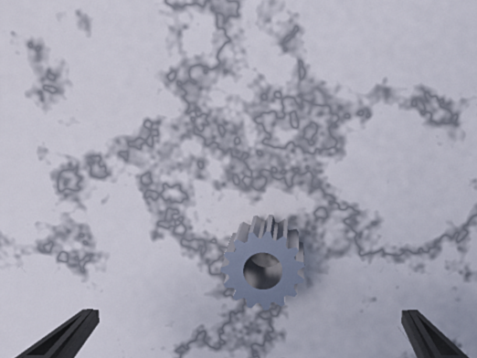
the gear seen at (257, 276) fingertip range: 3.1 cm.
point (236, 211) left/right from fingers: 0.9 cm to the left.
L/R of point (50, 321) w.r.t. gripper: Left.
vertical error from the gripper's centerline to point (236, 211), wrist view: 2.2 cm up.
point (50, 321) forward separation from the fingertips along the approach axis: 4.3 cm.
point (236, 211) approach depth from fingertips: 4.2 cm.
